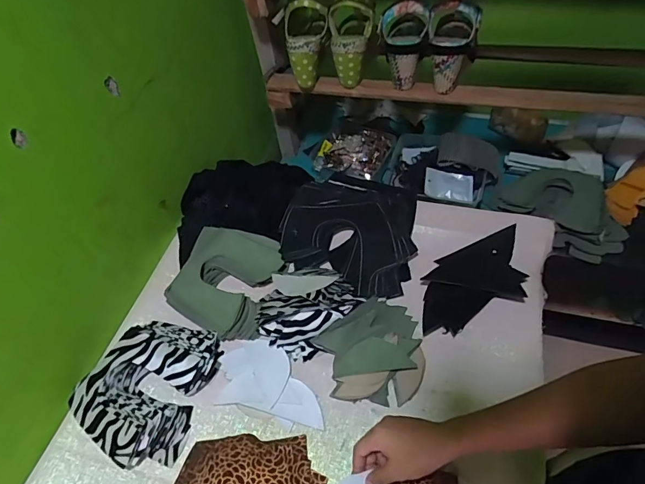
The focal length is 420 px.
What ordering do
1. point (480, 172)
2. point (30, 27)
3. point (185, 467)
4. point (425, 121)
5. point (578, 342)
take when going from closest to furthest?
point (30, 27), point (185, 467), point (480, 172), point (425, 121), point (578, 342)

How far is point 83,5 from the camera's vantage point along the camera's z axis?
51.3 centimetres

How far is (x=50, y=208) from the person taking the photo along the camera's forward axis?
1.645 feet

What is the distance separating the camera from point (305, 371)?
580 millimetres

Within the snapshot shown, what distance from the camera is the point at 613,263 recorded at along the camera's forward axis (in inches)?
30.39

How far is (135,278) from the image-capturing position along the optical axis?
0.67 metres

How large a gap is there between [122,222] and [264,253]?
21.0cm

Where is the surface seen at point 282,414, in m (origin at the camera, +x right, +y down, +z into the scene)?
(-0.052, 0.224, 0.546)

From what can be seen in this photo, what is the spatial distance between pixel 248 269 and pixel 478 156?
58.6 centimetres

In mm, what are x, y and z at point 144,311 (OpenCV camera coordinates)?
(-288, 112, 681)

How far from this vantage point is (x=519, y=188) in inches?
34.96

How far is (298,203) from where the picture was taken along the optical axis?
717mm

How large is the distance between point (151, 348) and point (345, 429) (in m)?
0.28

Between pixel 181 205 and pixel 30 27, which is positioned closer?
pixel 30 27

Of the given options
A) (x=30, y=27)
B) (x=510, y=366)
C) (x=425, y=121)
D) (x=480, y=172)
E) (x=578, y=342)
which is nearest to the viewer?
(x=30, y=27)

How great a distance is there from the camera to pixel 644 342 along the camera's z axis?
124.7 cm

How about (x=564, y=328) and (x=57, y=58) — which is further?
(x=564, y=328)

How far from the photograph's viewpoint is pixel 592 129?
91.6cm

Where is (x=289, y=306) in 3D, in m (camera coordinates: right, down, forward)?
(-0.046, 0.093, 0.598)

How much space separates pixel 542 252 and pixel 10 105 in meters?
0.71

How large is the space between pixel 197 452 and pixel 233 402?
0.232ft

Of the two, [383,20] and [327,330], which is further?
[383,20]

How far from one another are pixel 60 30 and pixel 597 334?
1.51m
